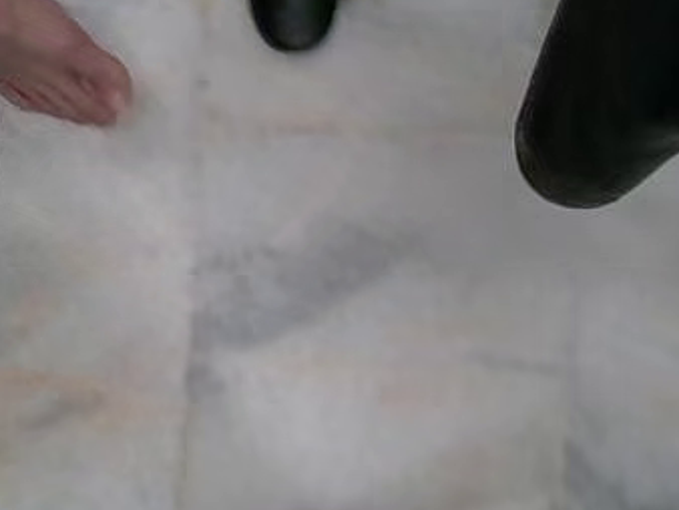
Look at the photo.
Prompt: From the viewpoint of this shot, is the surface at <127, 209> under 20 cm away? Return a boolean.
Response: false

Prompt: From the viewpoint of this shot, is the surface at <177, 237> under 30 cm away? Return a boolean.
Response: false

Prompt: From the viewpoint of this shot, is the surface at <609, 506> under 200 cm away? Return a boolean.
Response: true

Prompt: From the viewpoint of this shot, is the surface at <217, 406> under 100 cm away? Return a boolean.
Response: true

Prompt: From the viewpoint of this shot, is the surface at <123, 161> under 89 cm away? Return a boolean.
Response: true

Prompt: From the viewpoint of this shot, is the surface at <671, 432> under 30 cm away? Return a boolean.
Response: false

